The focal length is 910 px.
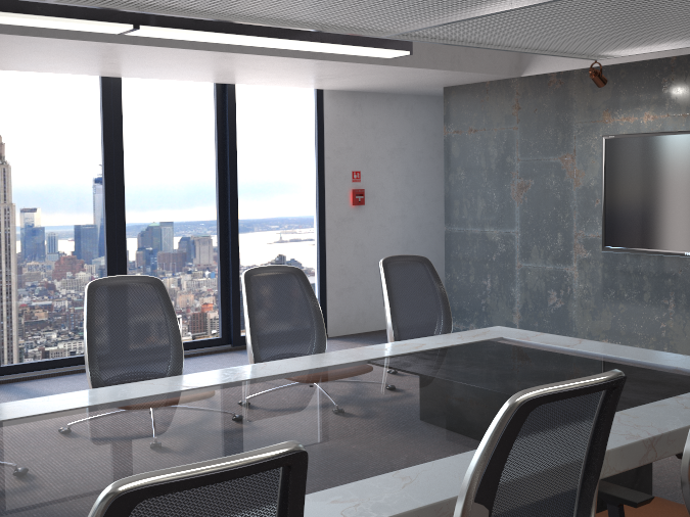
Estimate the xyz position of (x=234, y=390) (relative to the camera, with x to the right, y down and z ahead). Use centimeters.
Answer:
(-46, 55, 379)

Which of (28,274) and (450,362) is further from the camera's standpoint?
(28,274)

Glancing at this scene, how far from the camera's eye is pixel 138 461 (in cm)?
284

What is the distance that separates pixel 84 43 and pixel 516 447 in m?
4.61

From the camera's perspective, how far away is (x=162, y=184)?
8.26m

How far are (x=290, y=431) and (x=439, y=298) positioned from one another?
245cm

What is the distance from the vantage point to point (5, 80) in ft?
24.0

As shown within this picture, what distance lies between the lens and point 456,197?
29.6 ft

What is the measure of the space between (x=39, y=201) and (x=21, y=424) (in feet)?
15.2

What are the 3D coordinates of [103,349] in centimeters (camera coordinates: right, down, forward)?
(-114, 43, 425)

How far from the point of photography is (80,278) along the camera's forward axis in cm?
782

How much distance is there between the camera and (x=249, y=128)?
8.74m

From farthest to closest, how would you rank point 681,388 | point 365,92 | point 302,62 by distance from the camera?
point 365,92 > point 302,62 > point 681,388

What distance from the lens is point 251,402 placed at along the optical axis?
359 cm

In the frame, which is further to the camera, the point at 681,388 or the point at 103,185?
the point at 103,185

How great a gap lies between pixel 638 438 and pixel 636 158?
4641 mm

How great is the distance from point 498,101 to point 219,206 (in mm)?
2814

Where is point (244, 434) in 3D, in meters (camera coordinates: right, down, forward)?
(-0.35, 0.61, 3.13)

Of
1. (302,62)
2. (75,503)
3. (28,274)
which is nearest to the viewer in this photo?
(75,503)

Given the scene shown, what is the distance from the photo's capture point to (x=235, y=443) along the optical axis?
3.02 metres

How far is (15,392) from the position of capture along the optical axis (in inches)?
278

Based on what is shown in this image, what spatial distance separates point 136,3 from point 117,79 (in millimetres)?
4646

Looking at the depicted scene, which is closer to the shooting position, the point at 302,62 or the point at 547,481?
the point at 547,481
